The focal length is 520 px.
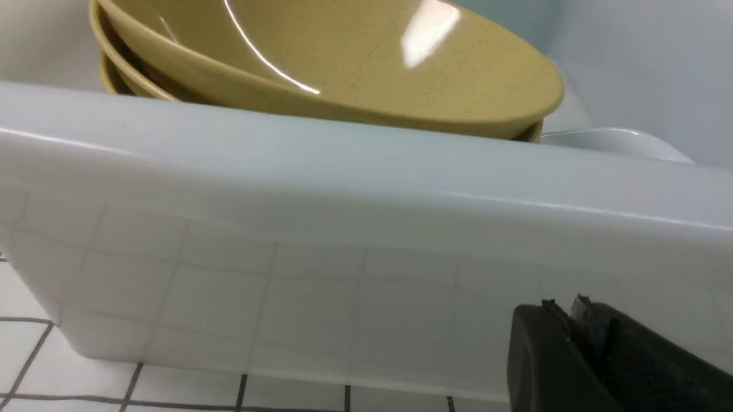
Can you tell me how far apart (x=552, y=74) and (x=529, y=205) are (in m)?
0.154

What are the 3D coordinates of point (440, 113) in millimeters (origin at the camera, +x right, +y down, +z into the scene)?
(41, -56, 293)

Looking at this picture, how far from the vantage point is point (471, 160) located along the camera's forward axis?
11.8 cm

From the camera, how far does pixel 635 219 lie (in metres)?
0.110

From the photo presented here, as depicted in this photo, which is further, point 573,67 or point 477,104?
point 573,67

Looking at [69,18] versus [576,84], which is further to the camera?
[576,84]

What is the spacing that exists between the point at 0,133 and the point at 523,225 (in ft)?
0.364

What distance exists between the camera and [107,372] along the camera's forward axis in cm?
21.2

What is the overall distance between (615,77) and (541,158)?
395mm

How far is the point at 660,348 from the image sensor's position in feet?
0.296

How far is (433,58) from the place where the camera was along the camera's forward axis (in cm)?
31.7

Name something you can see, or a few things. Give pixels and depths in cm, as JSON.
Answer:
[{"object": "translucent white tub", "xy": [343, 188], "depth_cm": 10.7}]

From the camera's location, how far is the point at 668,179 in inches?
4.77

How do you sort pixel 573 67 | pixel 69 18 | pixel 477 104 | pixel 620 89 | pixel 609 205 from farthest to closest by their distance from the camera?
pixel 573 67, pixel 620 89, pixel 477 104, pixel 69 18, pixel 609 205

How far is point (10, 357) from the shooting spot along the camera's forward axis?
211mm

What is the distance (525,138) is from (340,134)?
0.103 metres

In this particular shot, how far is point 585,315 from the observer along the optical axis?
107mm

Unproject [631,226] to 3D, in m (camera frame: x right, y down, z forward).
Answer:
(0.055, 0.003, 0.109)
